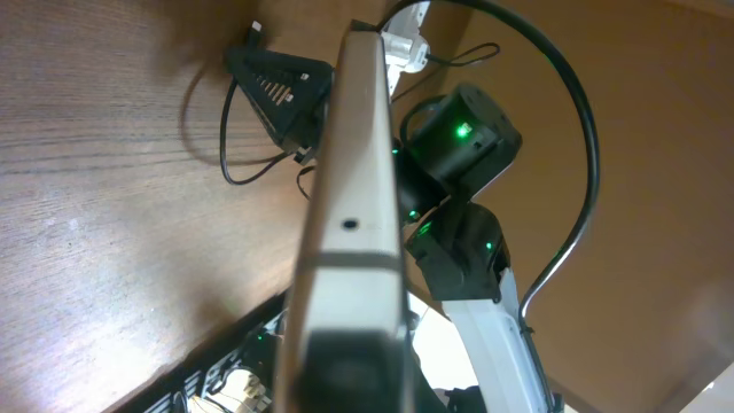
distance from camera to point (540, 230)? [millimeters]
Estimated at 863 millimeters.

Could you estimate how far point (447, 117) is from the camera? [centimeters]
Roughly 26.7 centimeters.

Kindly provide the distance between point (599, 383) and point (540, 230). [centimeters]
That's roughly 38.6 centimeters.

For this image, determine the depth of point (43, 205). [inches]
I'd estimate 9.4 inches.

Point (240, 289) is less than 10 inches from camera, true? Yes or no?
no

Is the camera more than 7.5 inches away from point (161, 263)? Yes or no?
yes

